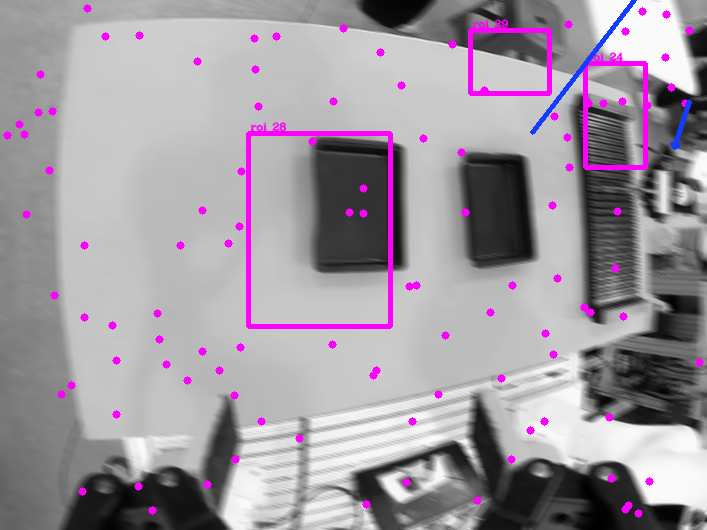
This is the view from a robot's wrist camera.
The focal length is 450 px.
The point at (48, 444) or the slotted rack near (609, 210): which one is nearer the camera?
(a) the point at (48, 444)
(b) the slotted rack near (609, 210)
b
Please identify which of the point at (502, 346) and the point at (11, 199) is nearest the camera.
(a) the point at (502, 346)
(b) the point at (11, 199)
a
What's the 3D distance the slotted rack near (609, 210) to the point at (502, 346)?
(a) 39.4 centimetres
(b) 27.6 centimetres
a
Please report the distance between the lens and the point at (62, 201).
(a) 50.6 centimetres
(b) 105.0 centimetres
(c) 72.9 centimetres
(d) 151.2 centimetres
a
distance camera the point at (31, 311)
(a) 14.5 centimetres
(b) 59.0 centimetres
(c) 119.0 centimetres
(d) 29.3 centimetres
c
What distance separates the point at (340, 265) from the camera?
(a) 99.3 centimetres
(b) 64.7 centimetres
b
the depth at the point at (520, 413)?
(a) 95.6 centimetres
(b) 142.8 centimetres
a
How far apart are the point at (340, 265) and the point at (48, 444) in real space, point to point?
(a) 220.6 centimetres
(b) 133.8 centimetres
b
